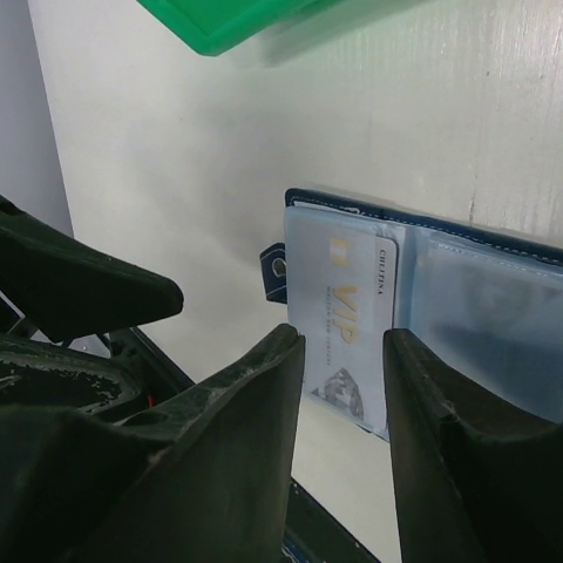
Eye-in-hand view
from the fingertips, is the green bin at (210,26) under 9 cm away
True or false?
Answer: false
How far to the left or right of where the gripper is pointing is the card holder at (510,310)? Use centimetres.
Answer: 5.1 to the right
In this picture, how far from the camera is the card holder at (510,310)? Use centimetres.
Answer: 13.8
